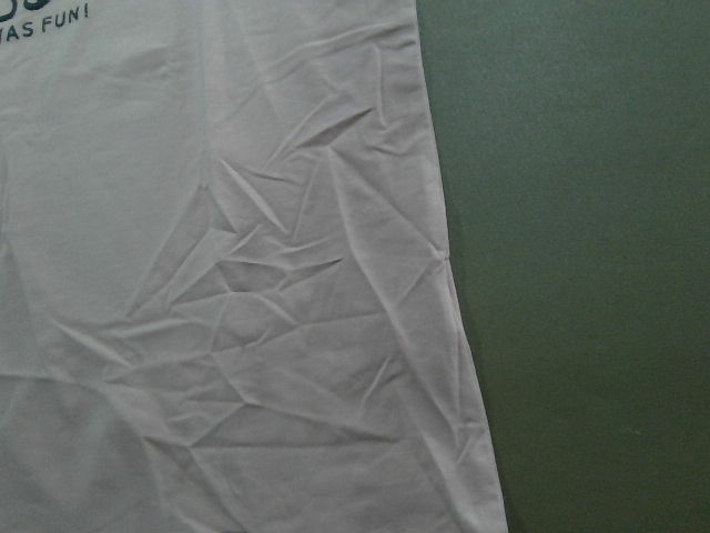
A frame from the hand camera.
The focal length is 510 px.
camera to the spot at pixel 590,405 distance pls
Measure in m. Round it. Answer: around 0.20 meters
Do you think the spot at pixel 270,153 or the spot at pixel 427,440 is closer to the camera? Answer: the spot at pixel 427,440
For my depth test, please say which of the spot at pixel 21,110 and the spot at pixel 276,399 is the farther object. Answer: the spot at pixel 21,110
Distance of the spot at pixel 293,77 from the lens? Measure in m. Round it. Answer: around 0.26 meters
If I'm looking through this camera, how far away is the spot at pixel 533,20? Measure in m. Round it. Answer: around 0.24 meters
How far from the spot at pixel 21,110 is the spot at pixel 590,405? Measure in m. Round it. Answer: around 0.33 meters
